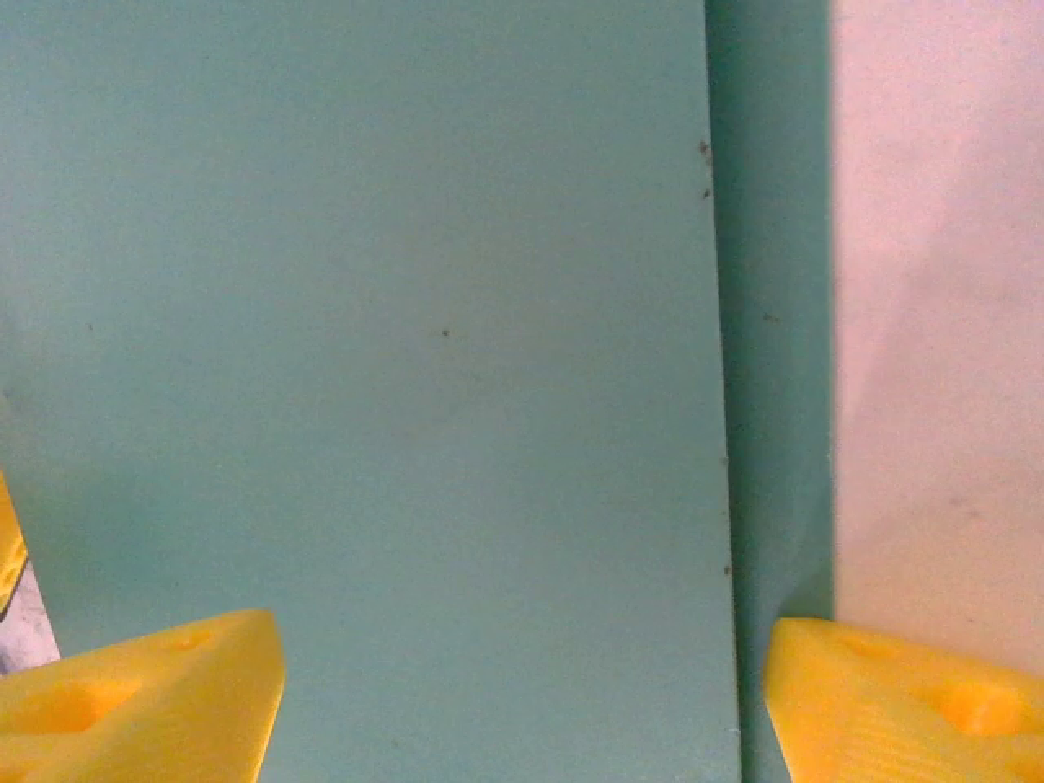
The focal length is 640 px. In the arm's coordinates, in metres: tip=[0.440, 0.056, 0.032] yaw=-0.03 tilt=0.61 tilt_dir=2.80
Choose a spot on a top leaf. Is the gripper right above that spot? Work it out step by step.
Top leaf: pixel (408, 327)
Spot straight below the gripper: (571, 602)
Error right in the image ≈ -0.030 m
Error up in the image ≈ 0.042 m
Image right, in the arm's axes = (cos(yaw), sin(yaw)) = (cos(-0.03), sin(-0.03)) = (1.000, -0.030)
Image up, in the arm's axes = (-sin(yaw), cos(yaw)) = (0.030, 1.000)
Move = error right × image right + error up × image up = -0.030 × (1.000, -0.030) + 0.042 × (0.030, 1.000) = (-0.029, 0.043) m
Goal = tip + move = (0.440, 0.056) + (-0.029, 0.043) = (0.411, 0.099) m
Distance to move = √((-0.029)² + 0.043²) = 0.052 m
Lined up (within 0.02 m)? 0.052 ≥ 0.02, so no
